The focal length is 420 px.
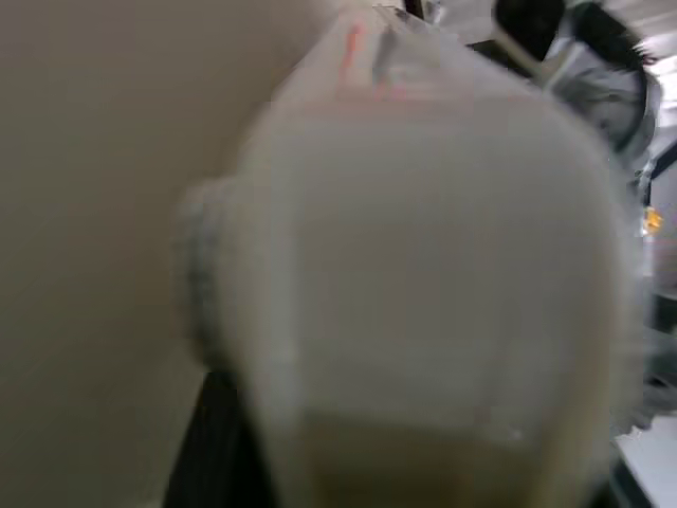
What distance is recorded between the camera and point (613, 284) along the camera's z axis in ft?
0.210

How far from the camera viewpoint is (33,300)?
70 mm

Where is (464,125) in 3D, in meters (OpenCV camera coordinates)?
(0.022, -0.023, 0.074)

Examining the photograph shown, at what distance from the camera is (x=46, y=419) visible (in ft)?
0.238

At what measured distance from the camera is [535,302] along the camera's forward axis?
6.4cm

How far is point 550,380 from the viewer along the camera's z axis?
2.47 inches

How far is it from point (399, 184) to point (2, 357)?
0.229 feet

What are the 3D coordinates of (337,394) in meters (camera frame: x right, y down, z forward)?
(0.000, 0.020, 0.062)

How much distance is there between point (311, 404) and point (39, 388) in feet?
0.160

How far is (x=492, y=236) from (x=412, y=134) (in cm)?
2.1

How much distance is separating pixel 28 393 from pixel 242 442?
0.129ft

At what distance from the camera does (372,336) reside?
63 mm

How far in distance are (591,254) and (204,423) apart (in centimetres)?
6.8

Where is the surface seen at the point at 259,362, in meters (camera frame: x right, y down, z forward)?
(-0.012, 0.016, 0.064)

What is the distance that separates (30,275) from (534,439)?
8.6 centimetres

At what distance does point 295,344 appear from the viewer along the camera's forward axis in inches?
2.47

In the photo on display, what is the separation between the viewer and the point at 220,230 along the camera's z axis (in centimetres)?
6.9

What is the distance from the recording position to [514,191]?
70 millimetres
